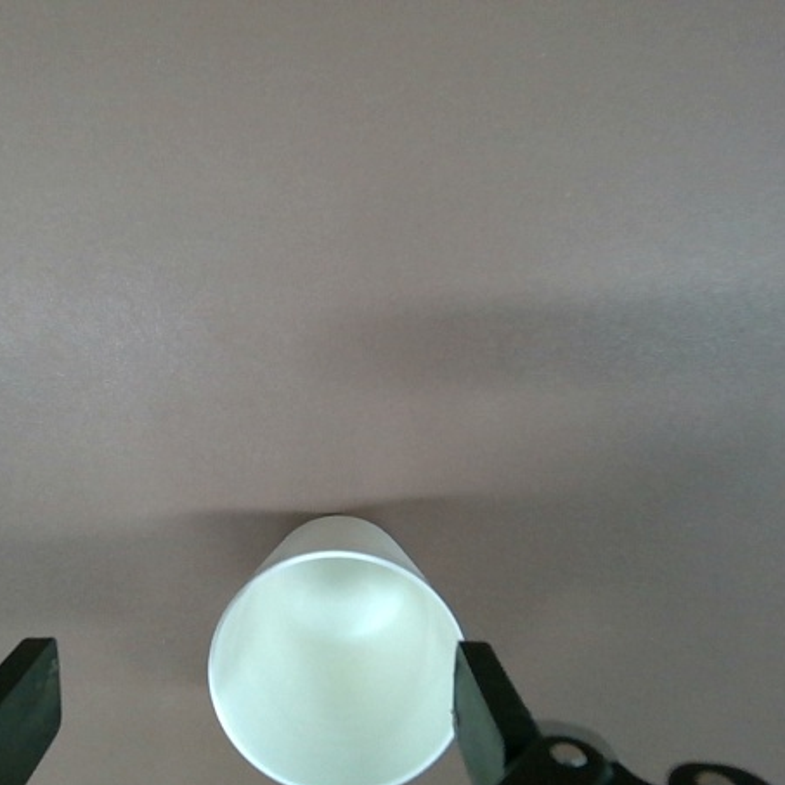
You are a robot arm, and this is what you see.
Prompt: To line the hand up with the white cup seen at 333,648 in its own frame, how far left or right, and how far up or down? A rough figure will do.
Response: 2cm right, 4cm down

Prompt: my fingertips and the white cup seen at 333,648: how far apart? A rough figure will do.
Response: approximately 12cm

